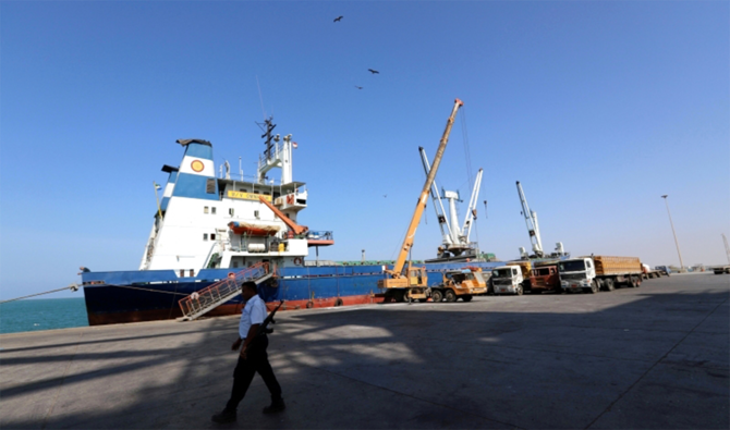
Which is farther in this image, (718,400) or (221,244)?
(221,244)

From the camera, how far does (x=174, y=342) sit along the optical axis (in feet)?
34.9

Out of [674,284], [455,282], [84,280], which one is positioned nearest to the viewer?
[84,280]

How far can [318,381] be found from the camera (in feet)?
18.2

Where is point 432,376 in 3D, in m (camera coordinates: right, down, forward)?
(1.09, 2.62, 5.56)

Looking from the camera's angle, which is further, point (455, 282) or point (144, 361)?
point (455, 282)

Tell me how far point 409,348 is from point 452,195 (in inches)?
1952

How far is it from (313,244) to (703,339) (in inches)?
896

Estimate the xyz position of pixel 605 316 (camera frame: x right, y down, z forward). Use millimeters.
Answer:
(7986, 3368, 11383)

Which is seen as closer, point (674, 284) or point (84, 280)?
point (84, 280)

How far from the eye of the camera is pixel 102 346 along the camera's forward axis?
10.4 meters

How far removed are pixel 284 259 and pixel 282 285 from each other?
2655 mm

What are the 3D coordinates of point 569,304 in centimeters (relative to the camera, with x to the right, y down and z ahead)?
(977, 427, 1638)

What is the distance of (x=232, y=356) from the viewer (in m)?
7.96

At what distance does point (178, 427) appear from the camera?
13.0ft

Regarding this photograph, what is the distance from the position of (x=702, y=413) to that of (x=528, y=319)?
8.40 m

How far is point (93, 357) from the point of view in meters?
8.73

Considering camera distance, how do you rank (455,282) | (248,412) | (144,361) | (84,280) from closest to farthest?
(248,412) → (144,361) → (84,280) → (455,282)

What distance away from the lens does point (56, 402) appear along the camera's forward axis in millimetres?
5215

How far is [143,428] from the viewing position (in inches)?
158

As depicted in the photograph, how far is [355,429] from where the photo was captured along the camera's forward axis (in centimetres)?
363

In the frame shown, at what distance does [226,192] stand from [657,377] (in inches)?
977

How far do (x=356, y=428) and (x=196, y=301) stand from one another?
1903 centimetres
